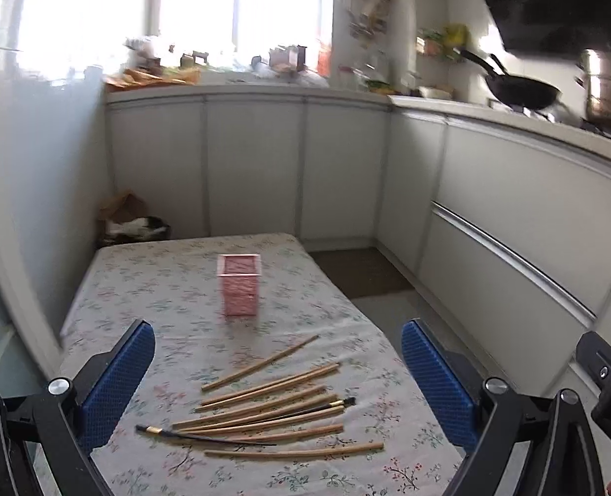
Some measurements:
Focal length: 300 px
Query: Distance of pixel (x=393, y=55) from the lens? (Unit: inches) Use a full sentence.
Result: Relative to the camera, pixel (x=393, y=55) sits at a depth of 59.9in.
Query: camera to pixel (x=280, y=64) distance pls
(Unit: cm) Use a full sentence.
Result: Pixel (x=280, y=64) sits 143.7cm from the camera.
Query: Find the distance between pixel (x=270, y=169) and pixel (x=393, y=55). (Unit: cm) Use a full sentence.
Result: Pixel (x=393, y=55) lies at a distance from pixel (x=270, y=169) of about 112.7cm.
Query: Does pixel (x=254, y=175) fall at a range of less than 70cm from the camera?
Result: no
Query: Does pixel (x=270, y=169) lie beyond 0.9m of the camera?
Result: yes
